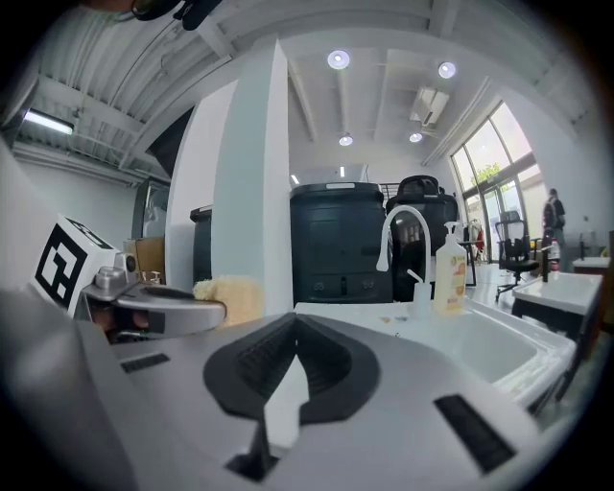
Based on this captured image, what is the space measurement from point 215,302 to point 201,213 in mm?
931

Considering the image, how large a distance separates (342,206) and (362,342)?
0.679 metres

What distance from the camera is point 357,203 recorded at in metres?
0.671

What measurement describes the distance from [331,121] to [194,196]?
4.996 meters

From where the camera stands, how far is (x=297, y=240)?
694mm

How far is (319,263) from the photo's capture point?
0.663m

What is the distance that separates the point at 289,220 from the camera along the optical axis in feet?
2.064

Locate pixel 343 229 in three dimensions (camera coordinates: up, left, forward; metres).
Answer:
(0.073, -0.208, 0.662)

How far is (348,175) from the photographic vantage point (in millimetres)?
5441

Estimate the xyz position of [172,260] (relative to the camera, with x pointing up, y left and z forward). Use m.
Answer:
(-0.113, 0.952, 0.879)

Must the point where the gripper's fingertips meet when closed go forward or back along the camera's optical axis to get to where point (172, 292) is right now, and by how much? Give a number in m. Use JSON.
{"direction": "forward", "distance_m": 0.037}

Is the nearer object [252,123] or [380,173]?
[252,123]

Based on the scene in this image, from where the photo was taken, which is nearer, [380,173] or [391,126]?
[391,126]

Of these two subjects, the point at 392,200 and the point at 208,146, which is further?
the point at 208,146

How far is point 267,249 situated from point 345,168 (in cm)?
624.5

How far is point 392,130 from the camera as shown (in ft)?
12.396

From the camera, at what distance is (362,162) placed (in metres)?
5.208

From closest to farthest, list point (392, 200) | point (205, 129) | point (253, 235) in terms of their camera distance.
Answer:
point (253, 235) → point (392, 200) → point (205, 129)

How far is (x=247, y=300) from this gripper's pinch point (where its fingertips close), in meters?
0.078

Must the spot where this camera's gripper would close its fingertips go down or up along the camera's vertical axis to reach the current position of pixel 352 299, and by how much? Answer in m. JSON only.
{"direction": "down", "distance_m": 0.202}

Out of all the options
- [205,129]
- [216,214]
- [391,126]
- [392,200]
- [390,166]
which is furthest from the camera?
[390,166]

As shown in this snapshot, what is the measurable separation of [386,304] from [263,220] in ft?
1.694

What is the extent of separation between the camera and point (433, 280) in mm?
679

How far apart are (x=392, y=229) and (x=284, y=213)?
64.9cm

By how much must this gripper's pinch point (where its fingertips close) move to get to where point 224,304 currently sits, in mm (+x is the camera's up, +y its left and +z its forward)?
(-11, 74, 34)

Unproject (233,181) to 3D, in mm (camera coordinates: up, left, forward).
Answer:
(212, 219, 437)

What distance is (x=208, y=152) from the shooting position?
1.190 meters
